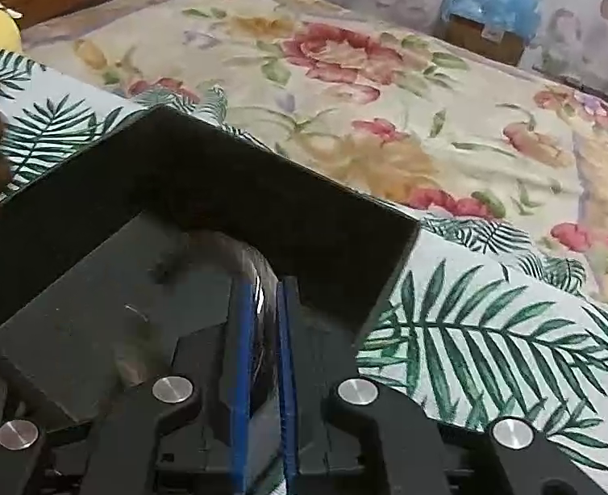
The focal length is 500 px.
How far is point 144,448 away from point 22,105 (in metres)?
0.30

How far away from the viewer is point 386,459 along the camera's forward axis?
2.71 inches

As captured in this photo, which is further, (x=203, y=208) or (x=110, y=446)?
(x=203, y=208)

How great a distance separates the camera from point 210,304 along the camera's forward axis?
0.21 metres

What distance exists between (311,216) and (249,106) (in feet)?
2.25

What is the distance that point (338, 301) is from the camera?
0.21m

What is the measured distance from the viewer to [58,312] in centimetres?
18.9

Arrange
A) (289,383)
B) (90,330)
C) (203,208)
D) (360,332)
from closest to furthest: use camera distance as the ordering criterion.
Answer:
(289,383), (360,332), (90,330), (203,208)

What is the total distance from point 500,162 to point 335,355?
855mm

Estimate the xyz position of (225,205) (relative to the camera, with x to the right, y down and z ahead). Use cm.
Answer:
(-3.4, -1.8, 21.5)

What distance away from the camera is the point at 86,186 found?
0.19 m

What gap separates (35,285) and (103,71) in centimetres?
74.0

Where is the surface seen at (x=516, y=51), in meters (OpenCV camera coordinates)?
(0.787, -0.677, 1.586)

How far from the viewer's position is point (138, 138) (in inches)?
8.05

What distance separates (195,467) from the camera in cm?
7.1

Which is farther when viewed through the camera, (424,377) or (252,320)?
(424,377)

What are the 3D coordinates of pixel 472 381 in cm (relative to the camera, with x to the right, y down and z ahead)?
(7.3, 6.0, 20.3)

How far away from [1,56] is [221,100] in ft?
1.35

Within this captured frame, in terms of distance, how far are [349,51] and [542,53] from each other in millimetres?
1122

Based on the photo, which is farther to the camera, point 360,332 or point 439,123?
point 439,123

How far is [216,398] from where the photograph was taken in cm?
8.3

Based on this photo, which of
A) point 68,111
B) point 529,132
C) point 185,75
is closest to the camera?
point 68,111

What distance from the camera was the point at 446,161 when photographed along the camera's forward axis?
82.1 centimetres
